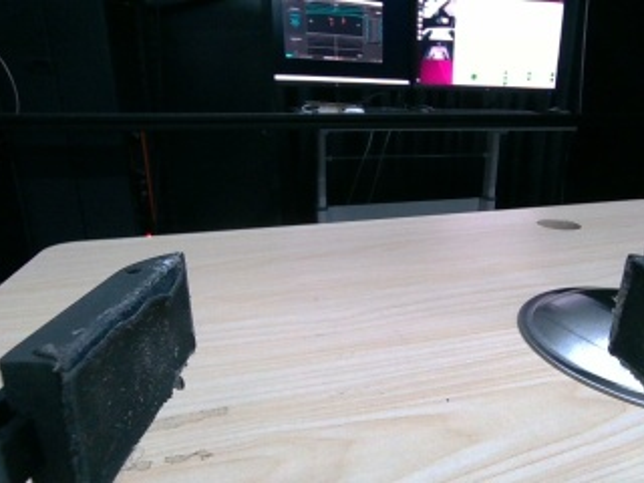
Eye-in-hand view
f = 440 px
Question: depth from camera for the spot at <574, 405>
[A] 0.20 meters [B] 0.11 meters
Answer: [A] 0.20 meters

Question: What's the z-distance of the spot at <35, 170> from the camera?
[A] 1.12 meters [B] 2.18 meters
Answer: [A] 1.12 meters

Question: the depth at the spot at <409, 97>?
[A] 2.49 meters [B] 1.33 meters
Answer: [B] 1.33 meters

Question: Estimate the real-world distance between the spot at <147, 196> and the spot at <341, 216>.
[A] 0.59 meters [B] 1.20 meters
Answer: [A] 0.59 meters

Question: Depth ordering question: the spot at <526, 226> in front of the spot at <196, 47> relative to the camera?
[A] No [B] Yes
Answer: [B] Yes

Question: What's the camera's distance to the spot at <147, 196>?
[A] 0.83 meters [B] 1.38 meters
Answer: [B] 1.38 meters

